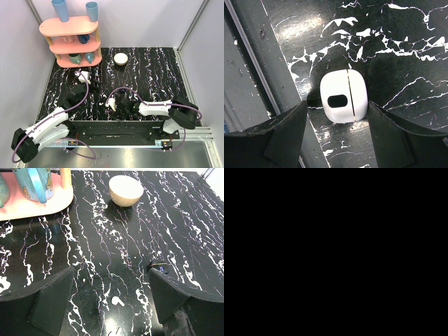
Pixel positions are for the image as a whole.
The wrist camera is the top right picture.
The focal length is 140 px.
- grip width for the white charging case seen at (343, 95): 4.4 cm
